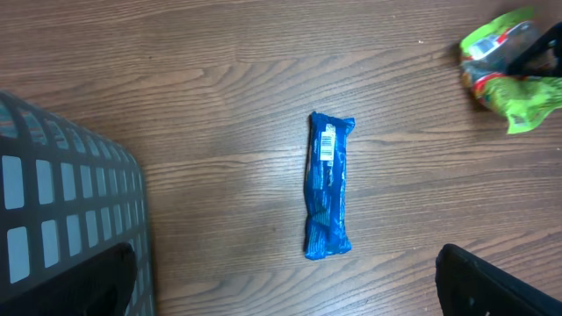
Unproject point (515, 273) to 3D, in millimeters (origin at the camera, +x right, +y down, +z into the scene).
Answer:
(329, 162, 400)

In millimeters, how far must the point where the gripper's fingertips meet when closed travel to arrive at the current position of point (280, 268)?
309

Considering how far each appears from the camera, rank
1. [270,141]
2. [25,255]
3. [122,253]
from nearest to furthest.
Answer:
1. [122,253]
2. [25,255]
3. [270,141]

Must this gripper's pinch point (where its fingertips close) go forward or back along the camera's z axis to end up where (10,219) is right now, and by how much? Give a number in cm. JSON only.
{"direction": "forward", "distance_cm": 4.6}

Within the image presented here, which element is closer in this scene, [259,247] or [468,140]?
[259,247]

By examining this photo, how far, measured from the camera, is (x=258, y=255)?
1.255ft

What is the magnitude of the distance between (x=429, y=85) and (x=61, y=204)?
0.443 m

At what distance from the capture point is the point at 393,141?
40.1 centimetres

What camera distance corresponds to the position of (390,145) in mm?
401

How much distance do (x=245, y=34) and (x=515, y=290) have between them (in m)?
0.406

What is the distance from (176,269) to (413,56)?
444 mm

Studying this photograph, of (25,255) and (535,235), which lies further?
(535,235)

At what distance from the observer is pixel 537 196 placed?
1.339 ft

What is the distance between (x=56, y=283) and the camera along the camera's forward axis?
63 mm

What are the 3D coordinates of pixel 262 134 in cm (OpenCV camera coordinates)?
(-2.8, -3.3, 39.2)

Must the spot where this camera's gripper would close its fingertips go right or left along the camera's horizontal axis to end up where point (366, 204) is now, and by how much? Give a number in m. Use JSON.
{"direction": "right", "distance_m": 0.117}

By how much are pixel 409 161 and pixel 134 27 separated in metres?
0.426

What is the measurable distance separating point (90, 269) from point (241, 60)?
366 millimetres

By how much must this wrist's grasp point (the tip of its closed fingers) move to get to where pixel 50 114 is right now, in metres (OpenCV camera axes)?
(-0.171, -0.067, 0.114)

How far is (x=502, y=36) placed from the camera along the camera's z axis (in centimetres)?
40.6

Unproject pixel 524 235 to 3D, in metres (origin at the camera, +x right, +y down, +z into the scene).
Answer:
(0.346, 0.110, 0.403)

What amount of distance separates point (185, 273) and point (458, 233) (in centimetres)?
38.1

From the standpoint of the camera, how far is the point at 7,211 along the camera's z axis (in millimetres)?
139

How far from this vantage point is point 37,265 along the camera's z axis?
0.154 meters

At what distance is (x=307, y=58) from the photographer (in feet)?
1.319

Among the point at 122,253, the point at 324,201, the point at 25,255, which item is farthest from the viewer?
the point at 324,201

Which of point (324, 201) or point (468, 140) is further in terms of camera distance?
point (468, 140)
